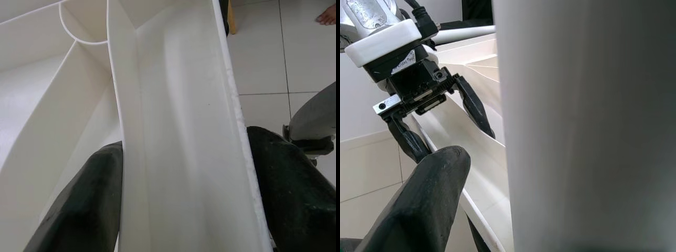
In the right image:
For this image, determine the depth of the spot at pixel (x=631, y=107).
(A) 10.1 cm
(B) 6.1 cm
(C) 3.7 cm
B

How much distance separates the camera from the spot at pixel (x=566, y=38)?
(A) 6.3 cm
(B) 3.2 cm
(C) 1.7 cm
A

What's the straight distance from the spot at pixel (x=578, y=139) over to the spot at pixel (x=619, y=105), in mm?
30 mm

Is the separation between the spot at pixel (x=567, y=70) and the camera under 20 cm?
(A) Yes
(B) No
A

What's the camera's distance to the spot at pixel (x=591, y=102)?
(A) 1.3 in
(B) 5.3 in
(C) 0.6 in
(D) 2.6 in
D

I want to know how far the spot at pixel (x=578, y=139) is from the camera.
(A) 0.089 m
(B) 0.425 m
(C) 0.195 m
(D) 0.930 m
A

